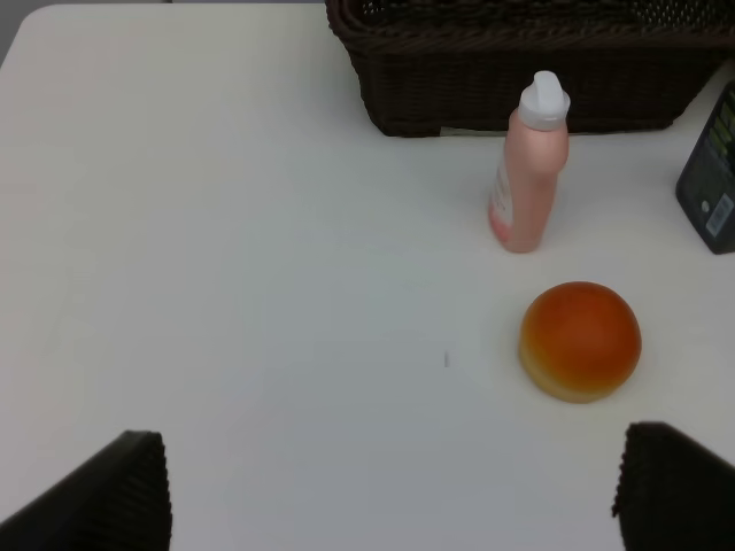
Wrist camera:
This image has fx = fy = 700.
please estimate depth for the red-orange bun at pixel (580, 340)
15.2 inches
please estimate depth for pixel (263, 243)
19.0 inches
please estimate depth for pixel (682, 250)
19.0 inches
please estimate depth for pixel (433, 131)
21.1 inches
please estimate depth for pixel (426, 176)
20.5 inches
please estimate depth for the pink bottle at pixel (528, 172)
16.6 inches
How far is pixel (49, 321) from me, looking through this camera?
17.5 inches
How far away does pixel (223, 96) sit from the point where this was shot?
22.3 inches
